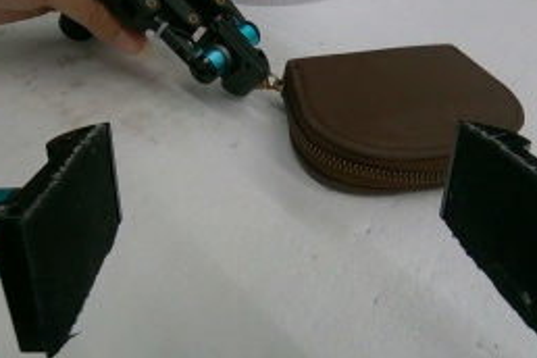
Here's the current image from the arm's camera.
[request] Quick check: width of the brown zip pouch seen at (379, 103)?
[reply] 4.2 inches.
